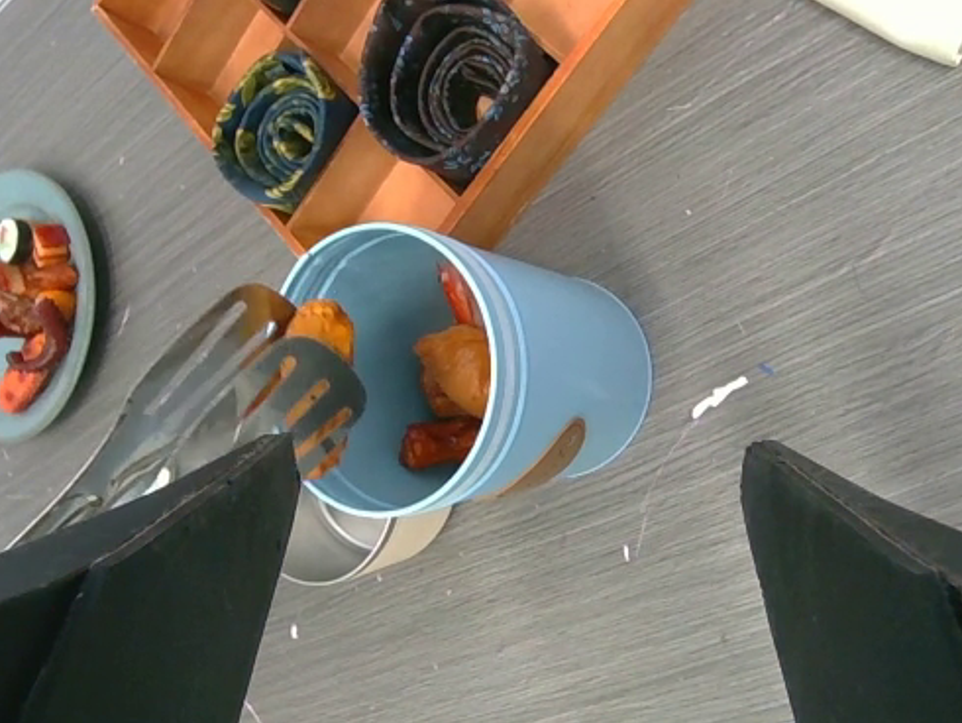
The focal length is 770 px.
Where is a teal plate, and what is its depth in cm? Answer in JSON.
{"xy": [20, 195], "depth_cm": 61.6}
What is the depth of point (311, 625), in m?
0.483
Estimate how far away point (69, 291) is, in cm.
58.4
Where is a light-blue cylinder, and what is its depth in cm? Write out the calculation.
Pixel: (570, 358)
Edge pixels: (454, 239), (489, 494)
Apparent span = √((489 − 454)² + (494 − 239)²) = 257 px
Actual span ≈ 9.1 cm
Depth = focal length × actual span / apparent span = 770 × 9.1 / 257 = 27.3 cm
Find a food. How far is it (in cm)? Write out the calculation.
Pixel: (30, 293)
Edge pixels: (19, 221), (19, 411)
Apparent span = 411 − 221 = 190 px
Actual span ≈ 14.7 cm
Depth = focal length × actual span / apparent span = 770 × 14.7 / 190 = 59.6 cm
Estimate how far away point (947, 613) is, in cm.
7.5
